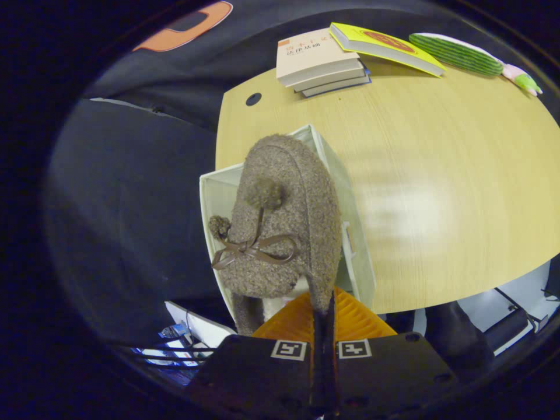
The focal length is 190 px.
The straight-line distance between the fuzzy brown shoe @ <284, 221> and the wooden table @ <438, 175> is 307 mm.
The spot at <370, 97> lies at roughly 302 mm from the camera.
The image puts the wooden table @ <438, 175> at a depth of 232 mm.
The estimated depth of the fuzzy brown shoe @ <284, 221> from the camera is 101 mm.
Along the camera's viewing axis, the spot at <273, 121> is 413 mm out.
